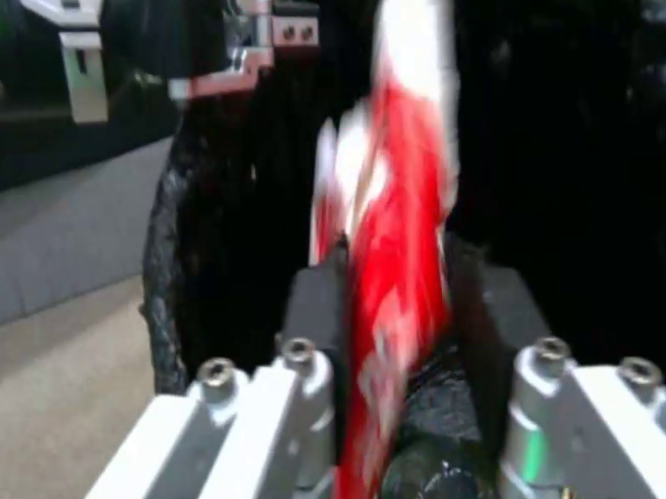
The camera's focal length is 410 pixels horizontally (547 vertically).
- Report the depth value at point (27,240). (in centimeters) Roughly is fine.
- The camera is 69 cm from point (27,240).
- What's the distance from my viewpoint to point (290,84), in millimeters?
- The camera is 244 mm from point (290,84).
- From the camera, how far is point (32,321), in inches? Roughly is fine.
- I'd estimate 29 in.
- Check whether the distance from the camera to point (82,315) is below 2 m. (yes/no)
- Yes
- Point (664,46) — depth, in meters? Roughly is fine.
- Around 0.17 m.
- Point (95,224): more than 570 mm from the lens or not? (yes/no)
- Yes
